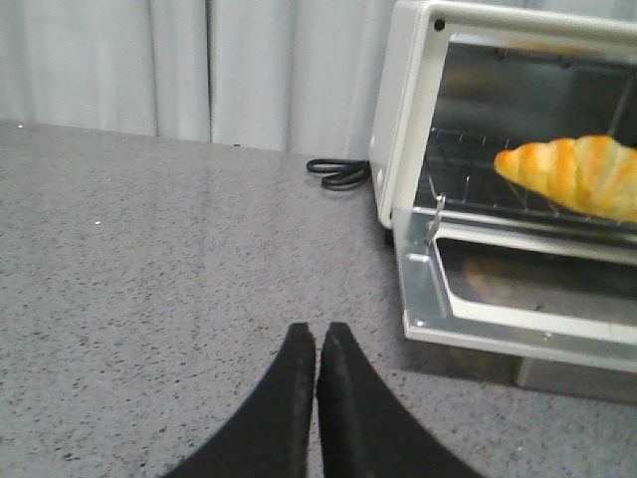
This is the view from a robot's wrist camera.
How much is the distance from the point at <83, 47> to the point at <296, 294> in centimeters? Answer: 47.7 cm
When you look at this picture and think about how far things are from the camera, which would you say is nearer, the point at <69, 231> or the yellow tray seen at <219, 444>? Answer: I don't see the yellow tray anywhere in the frame.
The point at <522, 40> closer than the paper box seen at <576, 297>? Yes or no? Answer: I can't spot any paper box.
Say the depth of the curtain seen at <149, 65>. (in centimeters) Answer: 63.9 cm
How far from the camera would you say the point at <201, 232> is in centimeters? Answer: 43.4 cm
